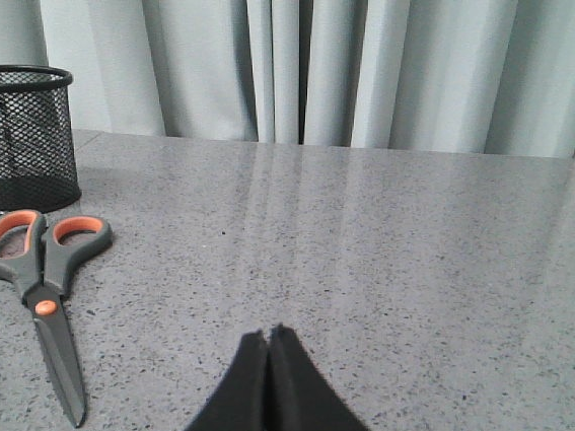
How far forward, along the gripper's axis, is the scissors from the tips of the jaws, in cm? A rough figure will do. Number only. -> 15
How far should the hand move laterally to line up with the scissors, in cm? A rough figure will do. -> 13 to the left
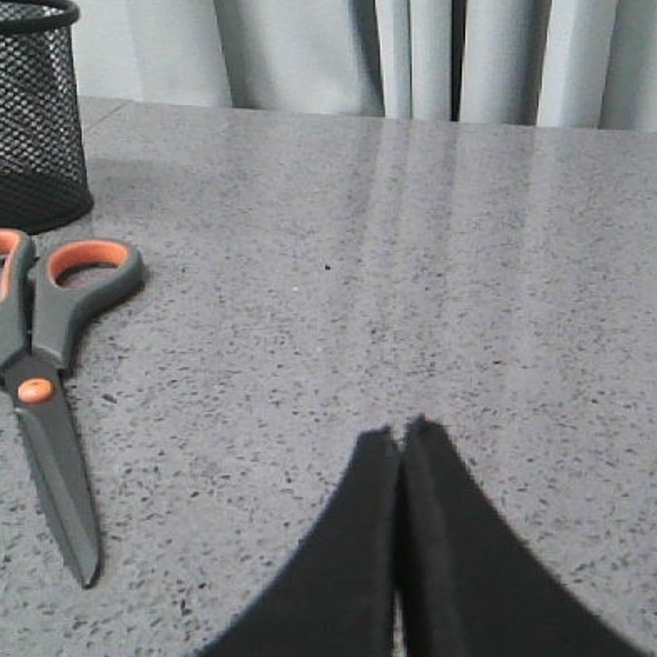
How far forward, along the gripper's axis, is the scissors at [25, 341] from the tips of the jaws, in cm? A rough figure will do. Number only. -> 16
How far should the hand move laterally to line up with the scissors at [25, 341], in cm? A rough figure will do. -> 13 to the left
